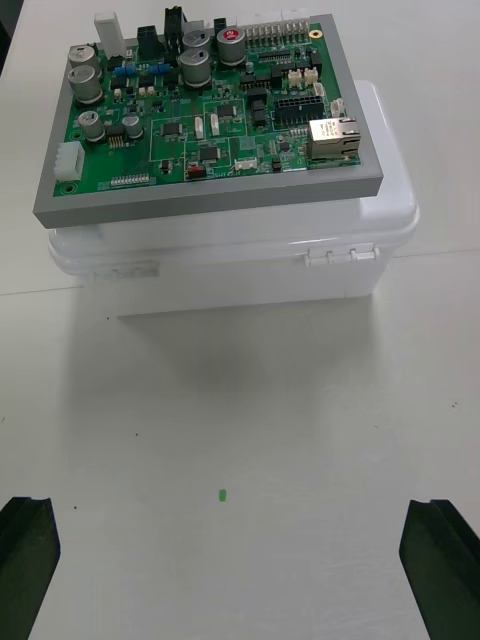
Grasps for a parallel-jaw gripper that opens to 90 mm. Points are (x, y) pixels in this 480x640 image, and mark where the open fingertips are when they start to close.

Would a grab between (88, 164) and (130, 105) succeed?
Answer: Yes

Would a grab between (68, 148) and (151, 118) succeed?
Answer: No

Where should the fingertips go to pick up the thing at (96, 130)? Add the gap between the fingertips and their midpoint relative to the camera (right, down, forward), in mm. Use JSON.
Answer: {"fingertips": [[111, 150], [118, 113]], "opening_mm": 32, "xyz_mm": [-72, -114, 234]}

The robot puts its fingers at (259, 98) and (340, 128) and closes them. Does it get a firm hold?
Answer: No

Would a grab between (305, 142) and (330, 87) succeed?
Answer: No

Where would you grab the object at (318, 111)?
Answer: [[255, 127], [340, 99]]

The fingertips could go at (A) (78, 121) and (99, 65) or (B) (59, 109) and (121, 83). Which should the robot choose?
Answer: B

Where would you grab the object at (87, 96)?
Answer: [[44, 110], [131, 75]]

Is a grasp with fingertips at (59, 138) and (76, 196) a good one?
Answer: Yes

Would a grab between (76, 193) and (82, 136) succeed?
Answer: No

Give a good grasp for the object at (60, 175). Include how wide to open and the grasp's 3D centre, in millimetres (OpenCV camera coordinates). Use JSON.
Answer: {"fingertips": [[44, 167], [100, 162]], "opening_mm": 34, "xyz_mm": [-94, -91, 227]}

